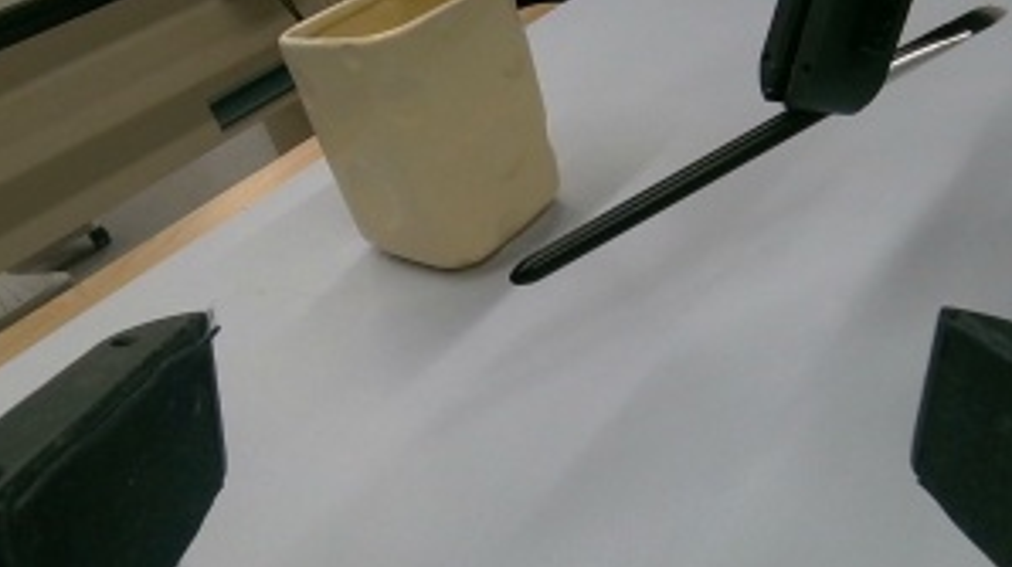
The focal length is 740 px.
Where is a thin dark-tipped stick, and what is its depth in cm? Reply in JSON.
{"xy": [789, 123], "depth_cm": 20.2}
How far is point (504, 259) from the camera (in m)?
0.330
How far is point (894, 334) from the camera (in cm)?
23.2
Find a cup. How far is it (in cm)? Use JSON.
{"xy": [409, 62], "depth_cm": 27.0}
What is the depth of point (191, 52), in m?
1.440
